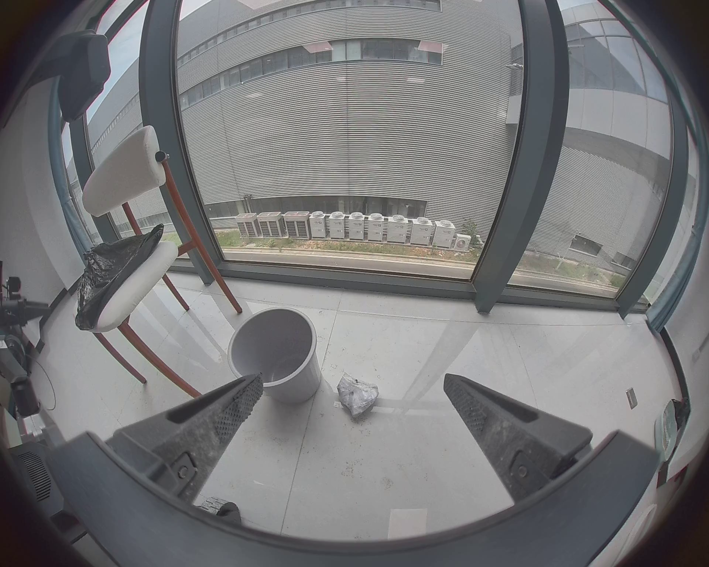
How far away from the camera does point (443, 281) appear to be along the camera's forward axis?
0.851m

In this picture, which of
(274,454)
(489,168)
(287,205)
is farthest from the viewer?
(287,205)

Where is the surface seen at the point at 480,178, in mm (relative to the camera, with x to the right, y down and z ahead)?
(457, -381, 555)

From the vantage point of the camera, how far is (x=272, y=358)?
0.590m

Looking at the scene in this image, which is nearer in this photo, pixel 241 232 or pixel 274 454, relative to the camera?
pixel 274 454

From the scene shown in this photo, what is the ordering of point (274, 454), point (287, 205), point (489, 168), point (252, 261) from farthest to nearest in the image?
point (252, 261) → point (287, 205) → point (489, 168) → point (274, 454)

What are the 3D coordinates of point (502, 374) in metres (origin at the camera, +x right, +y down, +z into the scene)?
(0.548, 0.330, 0.553)

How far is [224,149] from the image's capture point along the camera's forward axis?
59.7cm

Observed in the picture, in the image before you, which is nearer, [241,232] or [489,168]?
[489,168]

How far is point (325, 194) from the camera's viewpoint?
67.5 centimetres

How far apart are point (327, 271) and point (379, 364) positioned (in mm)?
501

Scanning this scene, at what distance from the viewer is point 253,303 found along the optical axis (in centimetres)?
85.4

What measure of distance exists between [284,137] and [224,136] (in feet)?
0.943

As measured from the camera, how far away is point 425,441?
0.430 m

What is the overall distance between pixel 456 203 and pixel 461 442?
0.789 metres

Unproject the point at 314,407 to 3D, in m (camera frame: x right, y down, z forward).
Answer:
(-0.118, 0.376, 0.521)

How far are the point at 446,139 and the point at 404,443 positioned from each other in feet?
3.056

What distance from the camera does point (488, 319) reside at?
75.1 cm

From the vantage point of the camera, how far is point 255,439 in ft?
1.420

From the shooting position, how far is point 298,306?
0.842 metres

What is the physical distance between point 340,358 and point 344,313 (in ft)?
0.694

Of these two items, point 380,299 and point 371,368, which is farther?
point 380,299

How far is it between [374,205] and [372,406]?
0.682m
